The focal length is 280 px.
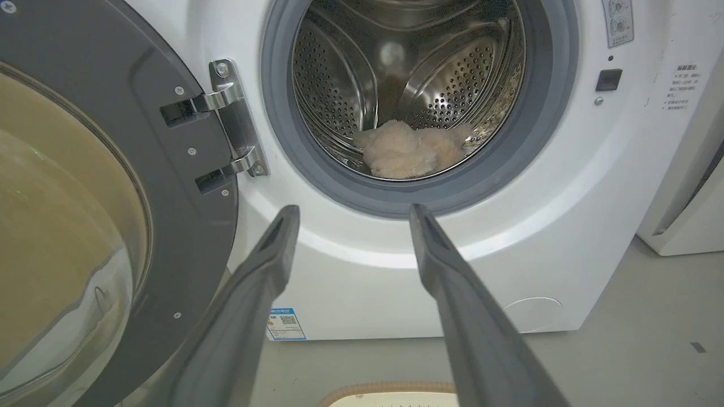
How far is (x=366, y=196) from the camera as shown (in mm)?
390

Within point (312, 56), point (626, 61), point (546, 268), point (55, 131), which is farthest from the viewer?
point (312, 56)

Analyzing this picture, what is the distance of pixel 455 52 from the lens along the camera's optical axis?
61.2cm

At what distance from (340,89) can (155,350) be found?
56.6 cm

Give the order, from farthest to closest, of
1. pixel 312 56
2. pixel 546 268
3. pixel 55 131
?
pixel 312 56, pixel 546 268, pixel 55 131

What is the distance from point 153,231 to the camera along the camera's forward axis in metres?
0.270

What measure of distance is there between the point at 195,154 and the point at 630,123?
46.8 cm

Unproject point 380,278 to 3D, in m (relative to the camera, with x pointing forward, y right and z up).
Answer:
(0.443, 0.035, -0.131)

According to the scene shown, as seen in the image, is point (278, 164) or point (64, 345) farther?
point (278, 164)

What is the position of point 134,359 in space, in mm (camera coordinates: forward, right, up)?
(296, -244, -180)

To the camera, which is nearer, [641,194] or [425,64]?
[641,194]

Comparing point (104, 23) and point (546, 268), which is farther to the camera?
point (546, 268)

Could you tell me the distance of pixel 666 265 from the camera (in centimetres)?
62.3

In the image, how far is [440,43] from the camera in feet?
1.974

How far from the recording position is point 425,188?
1.409ft

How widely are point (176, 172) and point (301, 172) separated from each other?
141mm

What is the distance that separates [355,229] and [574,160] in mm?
300

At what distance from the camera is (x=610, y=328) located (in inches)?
20.88

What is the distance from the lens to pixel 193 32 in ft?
0.887

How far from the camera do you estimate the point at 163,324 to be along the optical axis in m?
0.306

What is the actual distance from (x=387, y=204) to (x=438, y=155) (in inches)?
7.97

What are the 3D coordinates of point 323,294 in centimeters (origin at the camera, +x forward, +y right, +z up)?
(47.4, -5.9, -16.8)

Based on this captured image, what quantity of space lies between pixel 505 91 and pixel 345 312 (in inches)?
22.21
